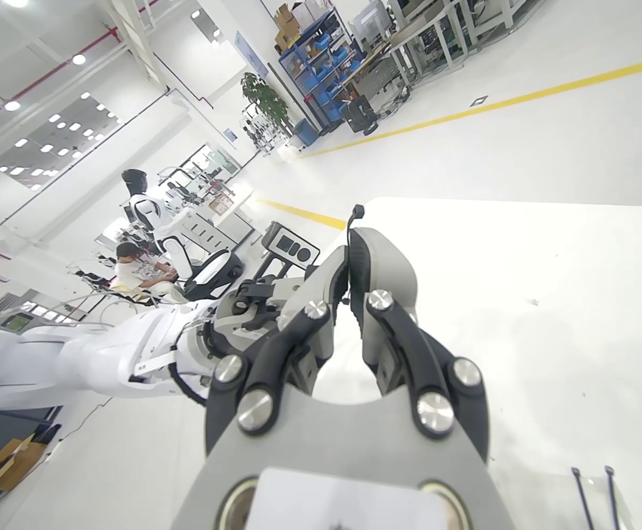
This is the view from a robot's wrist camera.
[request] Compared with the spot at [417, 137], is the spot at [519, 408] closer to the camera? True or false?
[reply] True.
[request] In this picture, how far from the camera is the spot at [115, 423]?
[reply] It's 2.67 m away.
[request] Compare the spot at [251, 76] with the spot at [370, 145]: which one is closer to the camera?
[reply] The spot at [370, 145] is nearer the lens.
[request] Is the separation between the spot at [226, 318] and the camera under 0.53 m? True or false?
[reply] True.
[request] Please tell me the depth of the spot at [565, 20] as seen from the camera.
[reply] 1.67 m from the camera.
